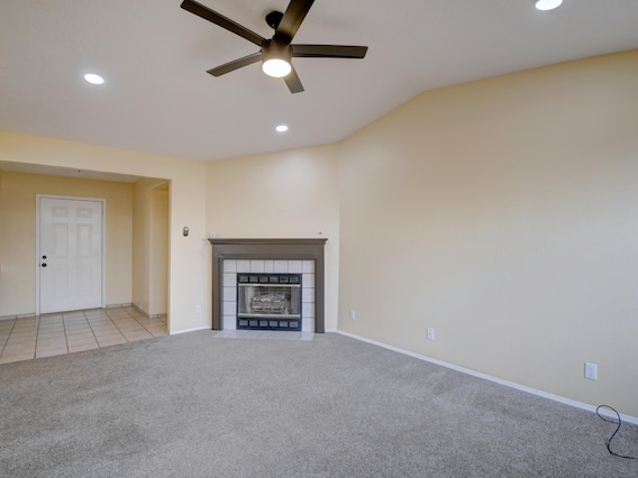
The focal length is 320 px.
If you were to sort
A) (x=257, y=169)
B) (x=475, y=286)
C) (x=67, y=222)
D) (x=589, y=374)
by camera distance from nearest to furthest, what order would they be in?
(x=589, y=374), (x=475, y=286), (x=257, y=169), (x=67, y=222)

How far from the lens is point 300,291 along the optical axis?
4669mm

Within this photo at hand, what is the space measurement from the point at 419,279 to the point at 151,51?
10.5 ft

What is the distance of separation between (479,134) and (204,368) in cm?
361

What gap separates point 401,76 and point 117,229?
19.4ft

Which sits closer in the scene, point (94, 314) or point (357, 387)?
point (357, 387)

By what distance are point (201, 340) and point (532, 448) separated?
3.68m

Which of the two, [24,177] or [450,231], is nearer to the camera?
[450,231]

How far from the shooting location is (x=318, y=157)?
4625mm

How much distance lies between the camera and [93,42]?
213 cm

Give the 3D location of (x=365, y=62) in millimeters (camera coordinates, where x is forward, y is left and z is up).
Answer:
(2599, -375, 1429)

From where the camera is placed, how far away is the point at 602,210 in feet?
8.21

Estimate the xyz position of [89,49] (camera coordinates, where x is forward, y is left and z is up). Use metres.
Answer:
(2.21, 1.60, 1.31)

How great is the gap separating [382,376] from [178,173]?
391cm

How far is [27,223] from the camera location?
5.40 m

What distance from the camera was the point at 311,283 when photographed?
4632mm

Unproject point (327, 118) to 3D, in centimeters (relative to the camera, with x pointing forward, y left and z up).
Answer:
(366, -9, 138)

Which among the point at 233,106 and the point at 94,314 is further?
the point at 94,314

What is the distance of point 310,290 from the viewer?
464cm

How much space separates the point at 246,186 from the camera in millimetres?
4894

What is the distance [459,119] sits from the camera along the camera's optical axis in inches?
127

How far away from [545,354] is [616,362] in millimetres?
438

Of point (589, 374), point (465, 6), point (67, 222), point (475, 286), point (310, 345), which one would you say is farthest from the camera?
point (67, 222)
